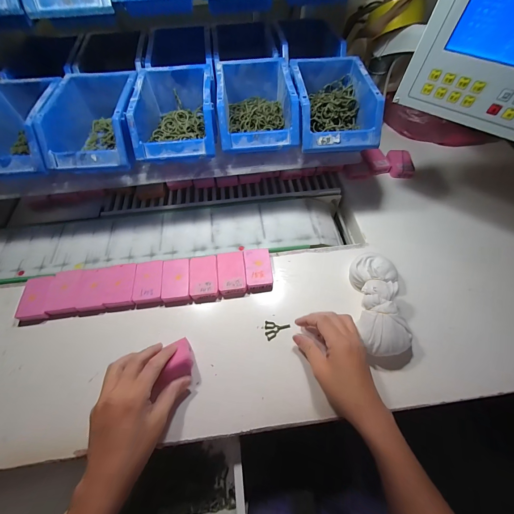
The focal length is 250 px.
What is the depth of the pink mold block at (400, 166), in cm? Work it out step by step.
Edges: (388, 151), (411, 177)
Actual size ≈ 7.8 cm
Apparent size = √((411 - 388)² + (177 - 151)²) = 35 px
Depth = focal length × actual size / apparent size = 250 × 7.8 / 35 = 55.7 cm
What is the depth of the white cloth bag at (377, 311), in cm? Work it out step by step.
Edges: (366, 253), (390, 356)
Actual size ≈ 16.0 cm
Apparent size = √((390 - 366)² + (356 - 253)²) = 106 px
Depth = focal length × actual size / apparent size = 250 × 16.0 / 106 = 37.7 cm
